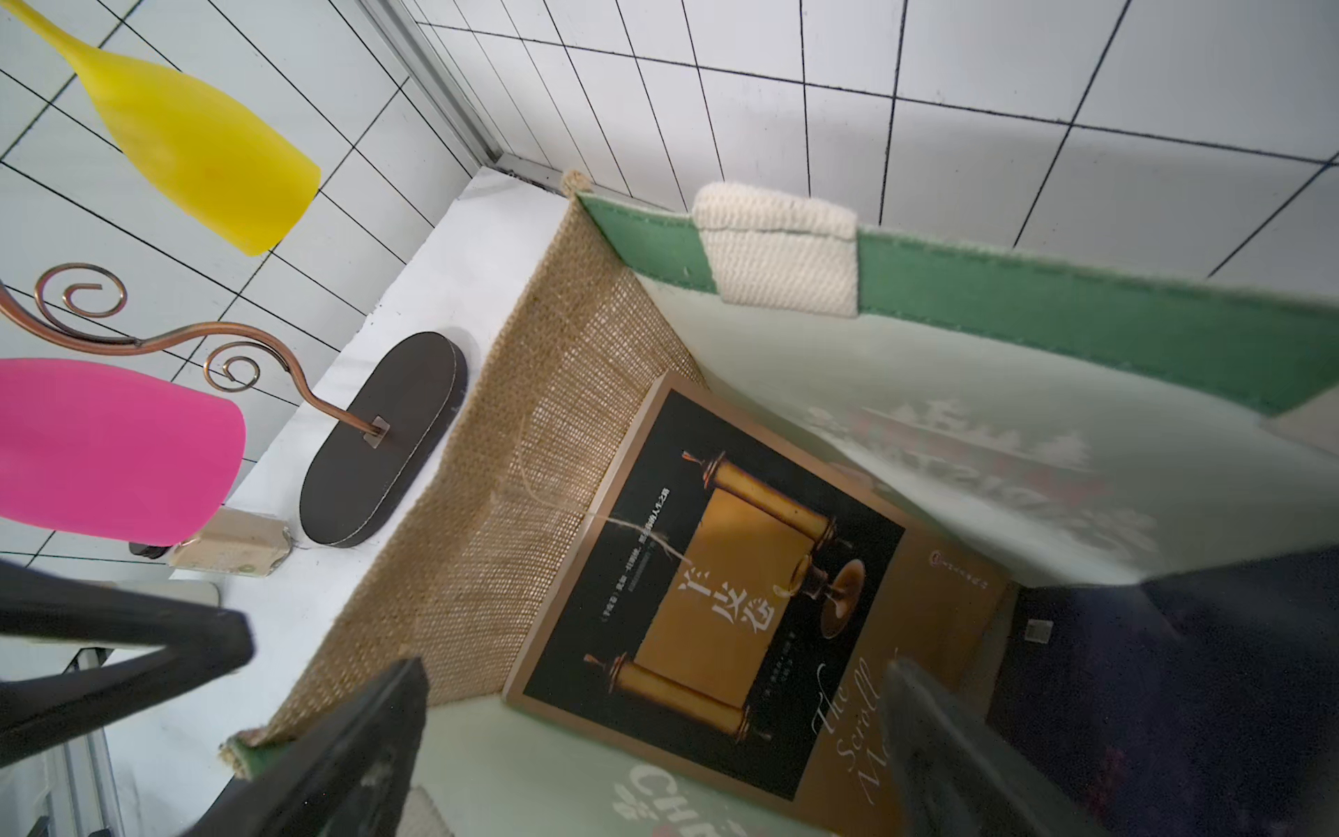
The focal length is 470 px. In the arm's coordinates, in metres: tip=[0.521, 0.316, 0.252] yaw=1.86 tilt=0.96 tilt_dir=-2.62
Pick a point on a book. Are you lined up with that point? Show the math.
Book: at (746, 585)
Spot straight below the gripper: (745, 677)
Error right in the picture: about 0.005 m
Error up in the picture: about 0.035 m
Picture right, in the arm's axes = (cos(yaw), sin(yaw)) = (cos(1.86), sin(1.86)) = (-0.285, 0.958)
Picture up, in the arm's axes = (-sin(yaw), cos(yaw)) = (-0.958, -0.285)
Move = error right * picture right + error up * picture up = 0.005 * (-0.285, 0.958) + 0.035 * (-0.958, -0.285) = (-0.035, -0.005) m
Target = tip + move = (0.521, 0.316) + (-0.035, -0.005) = (0.486, 0.311) m
Length of the move = sqrt((-0.035)^2 + (-0.005)^2) = 0.035 m
Lined up (within 0.02 m)? 0.035 >= 0.02, so no
